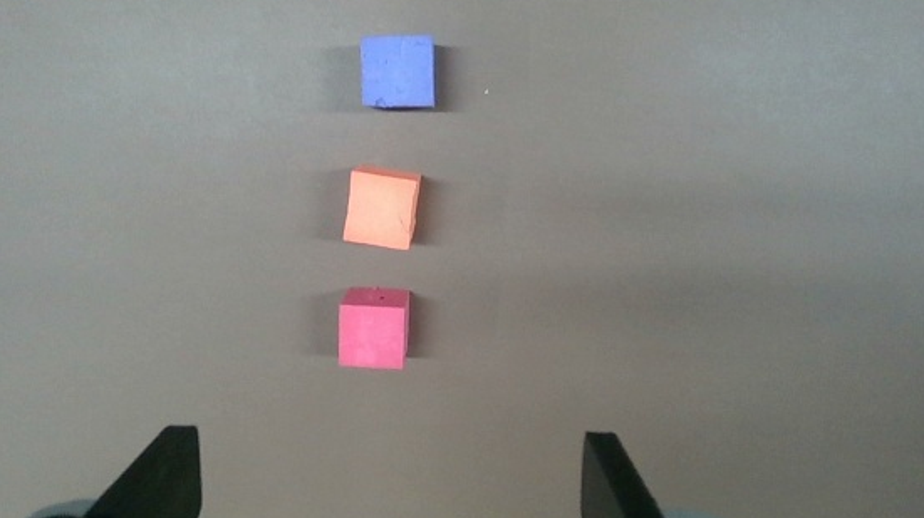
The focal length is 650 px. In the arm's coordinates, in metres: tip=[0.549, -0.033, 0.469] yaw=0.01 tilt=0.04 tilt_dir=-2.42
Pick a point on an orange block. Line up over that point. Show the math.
Orange block: pixel (381, 217)
Spot straight below the gripper: (438, 231)
Offset right in the image ≈ -0.049 m
Offset up in the image ≈ 0.020 m
Image right, in the arm's axes = (cos(yaw), sin(yaw)) = (cos(0.01), sin(0.01)) = (1.000, 0.010)
Image up, in the arm's axes = (-sin(yaw), cos(yaw)) = (-0.010, 1.000)
Move = offset right · image right + offset up · image up = -0.049 · (1.000, 0.010) + 0.020 · (-0.010, 1.000) = (-0.049, 0.020) m
New position = tip + move = (0.549, -0.033) + (-0.049, 0.020) = (0.500, -0.013) m
Distance to move = √((-0.049)² + 0.020²) = 0.053 m
Lined up already (within 0.02 m)? 0.053 ≥ 0.02, so no
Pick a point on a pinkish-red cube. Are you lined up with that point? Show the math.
Pinkish-red cube: pixel (373, 315)
Spot straight below the gripper: (438, 231)
Offset right in the image ≈ -0.059 m
Offset up in the image ≈ -0.069 m
Image right, in the arm's axes = (cos(yaw), sin(yaw)) = (cos(0.01), sin(0.01)) = (1.000, 0.010)
Image up, in the arm's axes = (-sin(yaw), cos(yaw)) = (-0.010, 1.000)
Move = offset right · image right + offset up · image up = -0.059 · (1.000, 0.010) + (-0.069) · (-0.010, 1.000) = (-0.058, -0.070) m
New position = tip + move = (0.549, -0.033) + (-0.058, -0.070) = (0.491, -0.103) m
Distance to move = √((-0.058)² + (-0.070)²) = 0.091 m
Lined up (within 0.02 m)? 0.091 ≥ 0.02, so no
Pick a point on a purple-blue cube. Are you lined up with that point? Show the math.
Purple-blue cube: pixel (396, 61)
Spot straight below the gripper: (438, 231)
Offset right in the image ≈ -0.030 m
Offset up in the image ≈ 0.154 m
Image right, in the arm's axes = (cos(yaw), sin(yaw)) = (cos(0.01), sin(0.01)) = (1.000, 0.010)
Image up, in the arm's axes = (-sin(yaw), cos(yaw)) = (-0.010, 1.000)
Move = offset right · image right + offset up · image up = -0.030 · (1.000, 0.010) + 0.154 · (-0.010, 1.000) = (-0.032, 0.154) m
New position = tip + move = (0.549, -0.033) + (-0.032, 0.154) = (0.517, 0.121) m
Distance to move = √((-0.032)² + 0.154²) = 0.157 m
Lined up (within 0.02 m)? 0.157 ≥ 0.02, so no
